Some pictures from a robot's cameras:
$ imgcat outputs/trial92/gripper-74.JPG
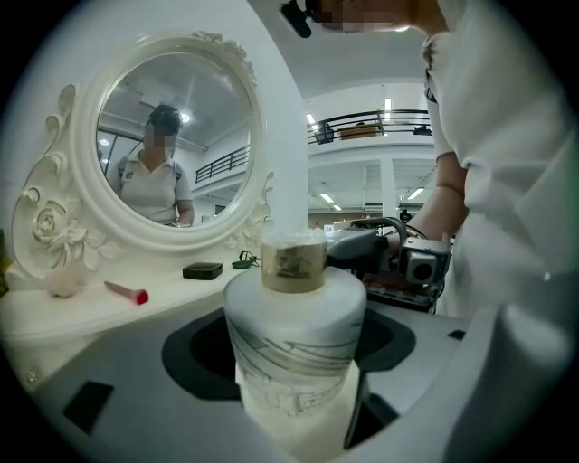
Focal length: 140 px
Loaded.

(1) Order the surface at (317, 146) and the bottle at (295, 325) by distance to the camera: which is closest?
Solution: bottle at (295, 325)
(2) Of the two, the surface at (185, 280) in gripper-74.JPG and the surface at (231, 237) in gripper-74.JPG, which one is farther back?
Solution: surface at (231, 237) in gripper-74.JPG
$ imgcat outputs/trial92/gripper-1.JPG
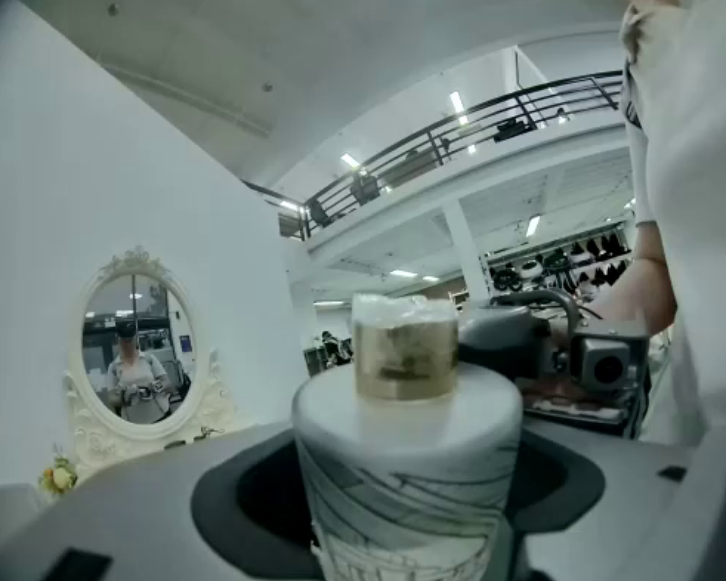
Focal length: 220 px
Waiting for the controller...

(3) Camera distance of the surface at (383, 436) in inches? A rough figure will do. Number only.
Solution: 2
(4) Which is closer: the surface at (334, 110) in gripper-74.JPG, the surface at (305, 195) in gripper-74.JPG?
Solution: surface at (305, 195) in gripper-74.JPG
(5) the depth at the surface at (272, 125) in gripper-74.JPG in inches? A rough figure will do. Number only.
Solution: 19
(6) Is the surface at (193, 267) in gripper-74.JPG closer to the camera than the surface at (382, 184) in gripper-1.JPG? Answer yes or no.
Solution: yes
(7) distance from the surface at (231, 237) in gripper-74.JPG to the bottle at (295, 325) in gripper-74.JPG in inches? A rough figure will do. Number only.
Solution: 13
